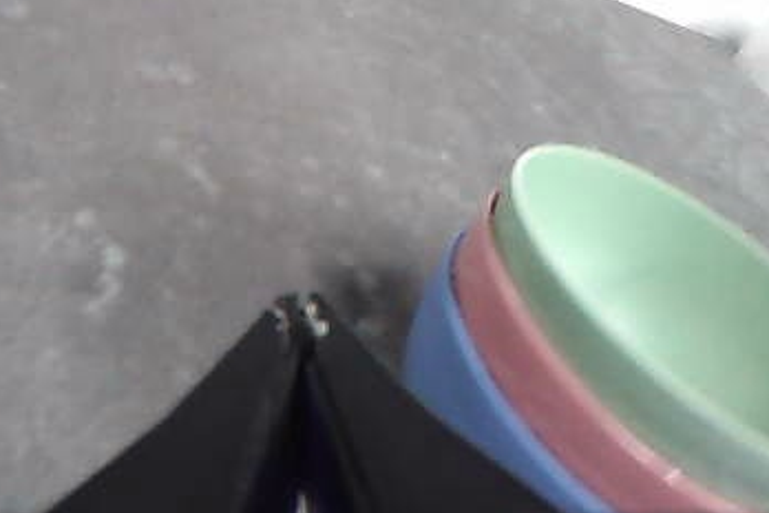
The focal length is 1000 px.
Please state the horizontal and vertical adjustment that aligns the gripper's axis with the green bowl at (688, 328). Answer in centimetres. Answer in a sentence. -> The alignment correction needed for the green bowl at (688, 328) in the tool frame is 15.7 centimetres to the right and 14.7 centimetres down.
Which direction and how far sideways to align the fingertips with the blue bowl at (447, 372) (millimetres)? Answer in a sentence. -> To line the gripper up with the blue bowl at (447, 372), it needs to move 47 millimetres to the right.
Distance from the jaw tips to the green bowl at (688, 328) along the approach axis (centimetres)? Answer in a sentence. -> In the gripper's forward direction, the gap from the tips to the green bowl at (688, 328) measures 23.7 centimetres.
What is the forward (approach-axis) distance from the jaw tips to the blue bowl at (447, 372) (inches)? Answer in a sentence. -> The blue bowl at (447, 372) lies ahead of the gripper tips, along the gripper axis, by 6.1 inches.
